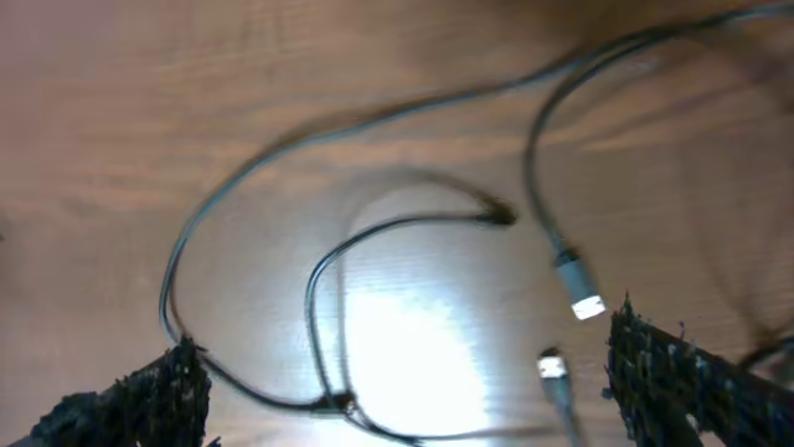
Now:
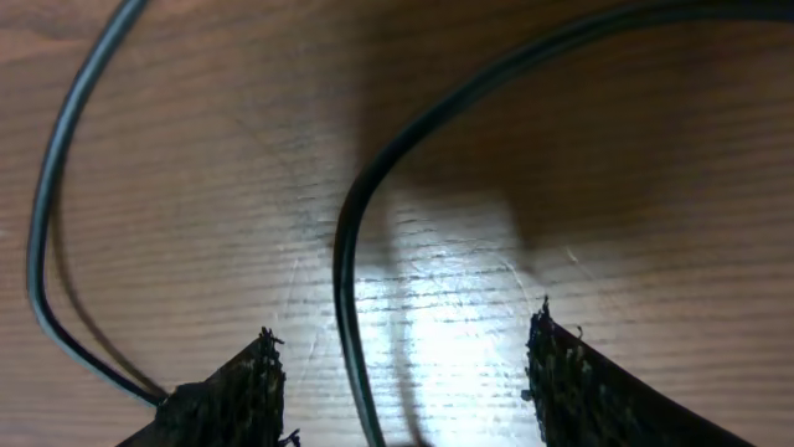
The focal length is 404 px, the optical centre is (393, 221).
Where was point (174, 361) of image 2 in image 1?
[225, 347]
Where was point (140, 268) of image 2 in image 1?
[214, 299]
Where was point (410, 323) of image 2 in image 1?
[343, 327]
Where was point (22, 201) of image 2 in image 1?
[158, 265]
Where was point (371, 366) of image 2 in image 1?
[325, 349]
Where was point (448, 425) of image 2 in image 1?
[361, 379]
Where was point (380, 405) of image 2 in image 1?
[329, 369]
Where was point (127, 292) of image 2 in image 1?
[205, 311]
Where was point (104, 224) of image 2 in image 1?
[199, 277]
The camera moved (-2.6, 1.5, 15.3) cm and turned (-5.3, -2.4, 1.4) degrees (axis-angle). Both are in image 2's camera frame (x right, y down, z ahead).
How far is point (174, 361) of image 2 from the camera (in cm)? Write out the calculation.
In image 1: (225, 347)
Lens distortion: small
Corrected for the turn = (225, 347) rotated by (5.3, 2.4, -1.4) degrees = (251, 309)
Shift in x = 251 - 174 = 77 px
Pixels from centre = 251 - 393 = -142 px
Depth = (focal length · move right - pixels from centre · move ahead) / shift = (404 · (-2.6) - (-142) · 15.3) / 77 = (-1050.4 - (-2172.6)) / 77 = 1122.2 / 77 = 14.6 cm
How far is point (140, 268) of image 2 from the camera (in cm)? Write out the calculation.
In image 1: (214, 299)
Lens distortion: small
Corrected for the turn = (214, 299) rotated by (5.3, 2.4, -1.4) degrees = (238, 264)
Shift in x = 238 - 140 = 98 px
Pixels from centre = 238 - 393 = -155 px
Depth = (focal length · move right - pixels from centre · move ahead) / shift = (404 · (-2.6) - (-155) · 15.3) / 98 = (-1050.4 - (-2371.5)) / 98 = 1321.1 / 98 = 13.5 cm
